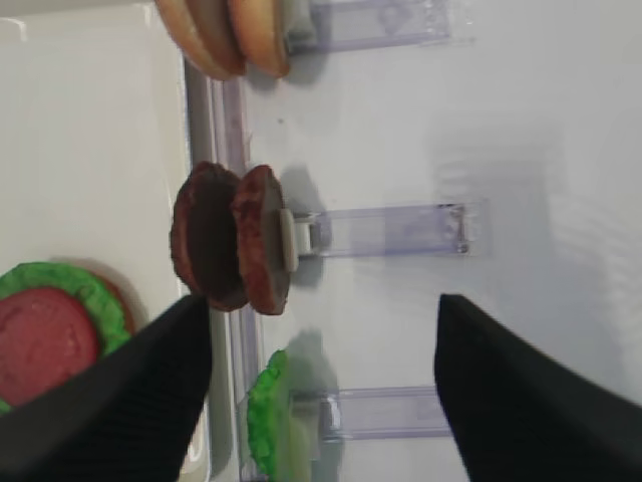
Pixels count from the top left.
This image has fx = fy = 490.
If I drew a straight line from the point at (494,33) to the point at (595,306), how long would it be?
Options: 19.4 cm | 40.8 cm
19.4 cm
What depth does the camera see the point at (399,398) at?
Options: 10.2 cm | 34.1 cm | 15.3 cm | 22.9 cm
34.1 cm
Quick sanity check: the point at (171,178) more than 20 cm out from the camera?
Options: Yes | No
Yes
